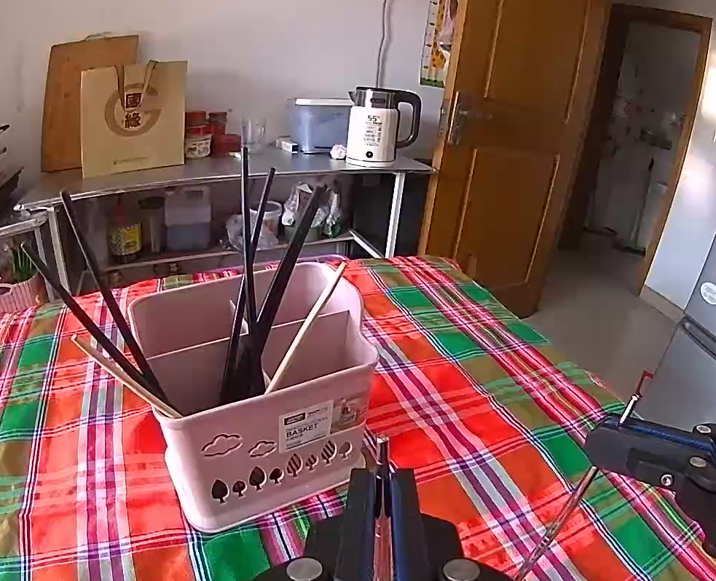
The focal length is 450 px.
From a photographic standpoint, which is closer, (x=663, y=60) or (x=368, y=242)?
(x=368, y=242)

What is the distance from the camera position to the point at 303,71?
4.842 feet

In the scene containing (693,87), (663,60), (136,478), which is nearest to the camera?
(136,478)

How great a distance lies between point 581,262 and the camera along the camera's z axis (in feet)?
9.650

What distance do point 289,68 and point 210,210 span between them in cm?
57.8

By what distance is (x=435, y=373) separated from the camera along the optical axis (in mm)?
451

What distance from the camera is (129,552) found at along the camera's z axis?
0.235 meters

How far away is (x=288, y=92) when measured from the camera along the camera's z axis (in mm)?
1486

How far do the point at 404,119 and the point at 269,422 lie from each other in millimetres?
1191

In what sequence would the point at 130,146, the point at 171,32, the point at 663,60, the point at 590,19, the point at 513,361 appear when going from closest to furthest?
the point at 513,361 → the point at 130,146 → the point at 171,32 → the point at 590,19 → the point at 663,60

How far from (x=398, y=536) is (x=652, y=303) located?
10.086 ft

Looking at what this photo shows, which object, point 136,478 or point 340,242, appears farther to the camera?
point 340,242

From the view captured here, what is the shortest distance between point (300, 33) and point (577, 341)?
5.860 ft

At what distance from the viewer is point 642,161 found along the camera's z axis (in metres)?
3.197

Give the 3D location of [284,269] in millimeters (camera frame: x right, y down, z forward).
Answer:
(-46, -13, 276)

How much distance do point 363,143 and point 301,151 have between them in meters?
0.282

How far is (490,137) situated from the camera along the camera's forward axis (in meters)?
1.427

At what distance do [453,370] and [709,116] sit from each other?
8.794ft

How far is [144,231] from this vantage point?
1.370 metres

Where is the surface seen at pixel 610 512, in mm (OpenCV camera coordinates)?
(212, 179, 296)

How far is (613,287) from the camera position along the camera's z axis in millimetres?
2632

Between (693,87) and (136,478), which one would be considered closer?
(136,478)

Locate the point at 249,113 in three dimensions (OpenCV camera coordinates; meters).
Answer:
(-0.382, -0.634, 1.465)
